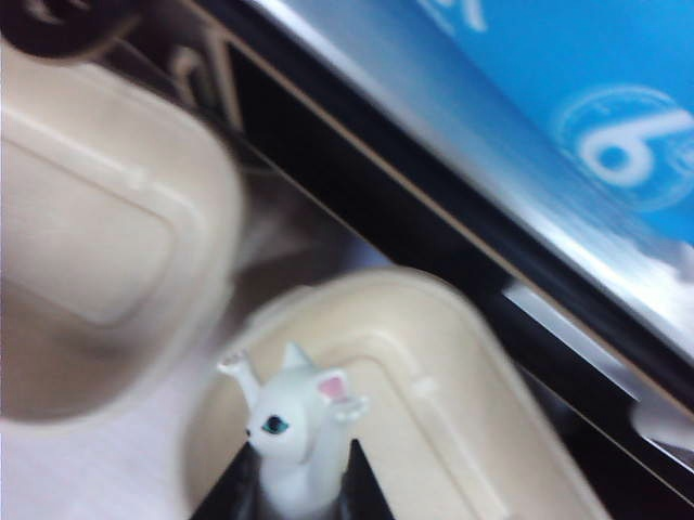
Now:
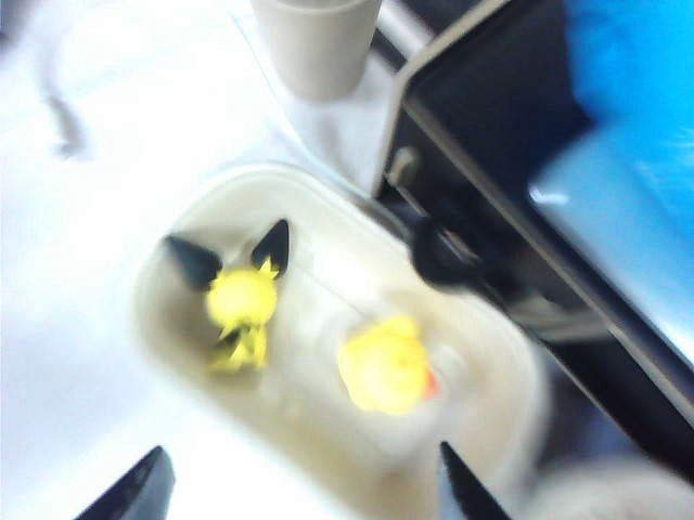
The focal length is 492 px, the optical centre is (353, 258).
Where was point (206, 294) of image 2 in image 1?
out of view
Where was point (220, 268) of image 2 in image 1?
out of view
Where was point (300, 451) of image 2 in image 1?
out of view
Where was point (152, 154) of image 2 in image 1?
out of view
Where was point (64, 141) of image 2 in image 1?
out of view
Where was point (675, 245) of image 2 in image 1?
out of view
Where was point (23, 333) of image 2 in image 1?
out of view
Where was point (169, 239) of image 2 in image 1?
out of view
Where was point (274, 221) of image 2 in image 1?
out of view
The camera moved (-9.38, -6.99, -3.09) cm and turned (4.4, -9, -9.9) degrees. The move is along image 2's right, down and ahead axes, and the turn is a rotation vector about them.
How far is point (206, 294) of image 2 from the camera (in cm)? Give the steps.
Same point in image 1: out of view, so can't triangulate
Estimated depth ≈ 23.0 cm
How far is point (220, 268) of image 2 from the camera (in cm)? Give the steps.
Same point in image 1: out of view, so can't triangulate
Estimated depth ≈ 22.9 cm
